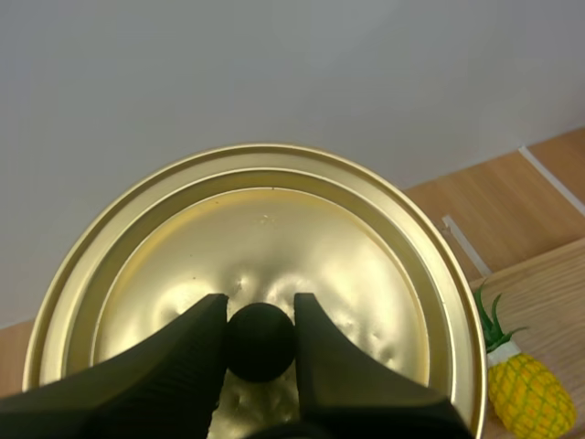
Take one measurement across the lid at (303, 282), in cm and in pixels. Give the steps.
Physical size ~ 15.4 cm
Opposite edges: (67, 257), (471, 300)
Size in pixels = sqrt((471 - 67)**2 + (300 - 257)**2) = 406 px
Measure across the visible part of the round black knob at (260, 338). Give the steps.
Physical size ~ 2.5 cm
Opposite edges: (260, 303), (260, 381)
Size in pixels = 381 - 303 = 78 px
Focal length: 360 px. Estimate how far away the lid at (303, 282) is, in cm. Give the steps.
Distance from the camera = focal length * physical size / size in pixels = 360 * 15.4 / 406 = 13.7 cm
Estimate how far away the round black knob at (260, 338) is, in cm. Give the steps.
Distance from the camera = focal length * physical size / size in pixels = 360 * 2.5 / 78 = 11.5 cm
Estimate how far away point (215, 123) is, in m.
0.29
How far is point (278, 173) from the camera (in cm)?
15.2
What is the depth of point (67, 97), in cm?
22.4
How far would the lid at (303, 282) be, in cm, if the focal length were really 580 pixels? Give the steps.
Distance from the camera = focal length * physical size / size in pixels = 580 * 15.4 / 406 = 22.0 cm
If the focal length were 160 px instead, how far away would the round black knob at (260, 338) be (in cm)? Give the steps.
Distance from the camera = focal length * physical size / size in pixels = 160 * 2.5 / 78 = 5.1 cm
